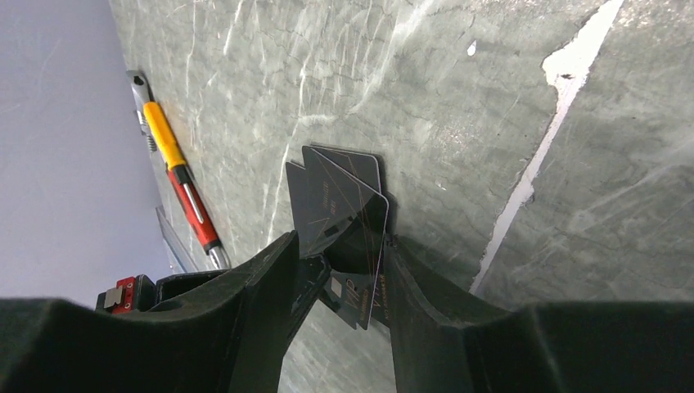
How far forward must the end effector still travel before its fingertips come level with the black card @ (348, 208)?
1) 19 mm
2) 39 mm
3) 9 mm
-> 1)
